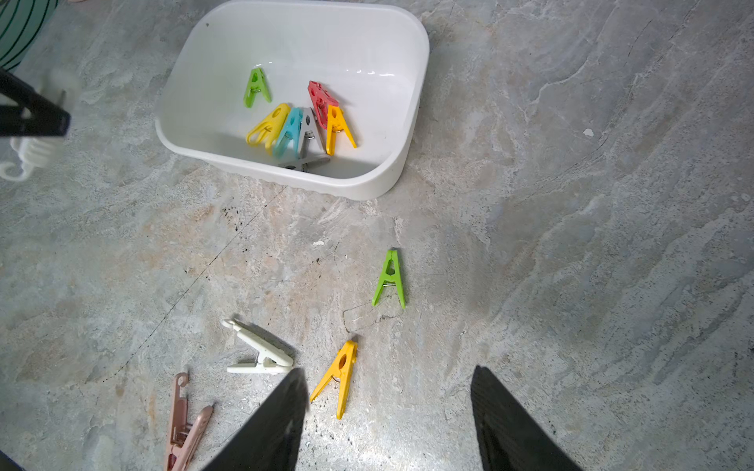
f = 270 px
[request] Suppose the image is rotated 180 degrees. Which of the white clothespin near [273, 362] or the green clothespin near [391, 269] would end up nearer the top edge?
[reply] the white clothespin
[request] If the green clothespin near [391, 269] were slid straight toward the white clothespin near [273, 362], would it move left or right across the image?
[reply] left
[request] If objects in the photo were listed from top to bottom, which of the yellow clothespin near [341, 367] or the green clothespin near [391, 269] would come earlier?
[reply] the green clothespin
[request] Reading this image like a line of Arabic text, which would you reach first, the white clothespin near [273, 362] or the green clothespin near [391, 269]?
[reply] the green clothespin
